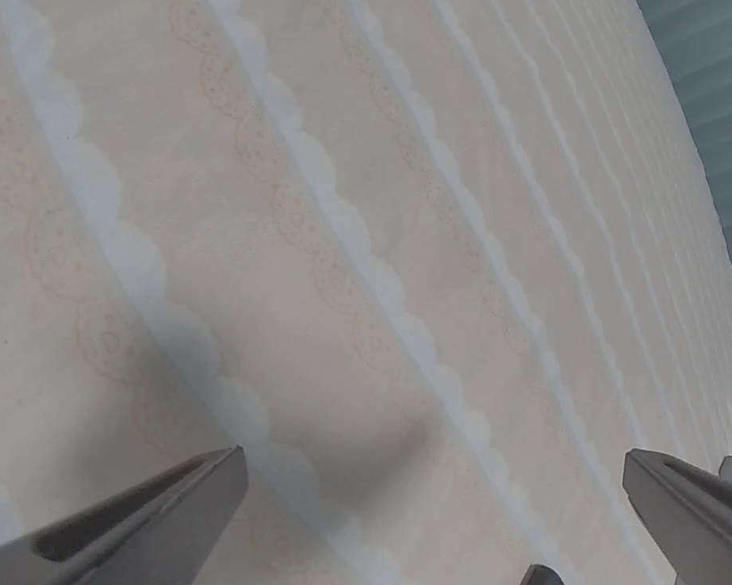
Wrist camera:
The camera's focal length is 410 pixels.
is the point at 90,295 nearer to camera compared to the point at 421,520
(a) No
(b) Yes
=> (b) Yes
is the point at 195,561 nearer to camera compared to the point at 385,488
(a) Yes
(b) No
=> (a) Yes
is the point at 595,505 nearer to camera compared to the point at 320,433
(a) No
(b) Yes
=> (a) No
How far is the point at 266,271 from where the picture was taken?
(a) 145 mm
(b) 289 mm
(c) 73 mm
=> (a) 145 mm
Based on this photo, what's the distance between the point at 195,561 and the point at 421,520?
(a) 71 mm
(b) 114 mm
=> (b) 114 mm
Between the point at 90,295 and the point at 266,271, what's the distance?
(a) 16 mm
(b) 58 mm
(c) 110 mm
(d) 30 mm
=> (b) 58 mm
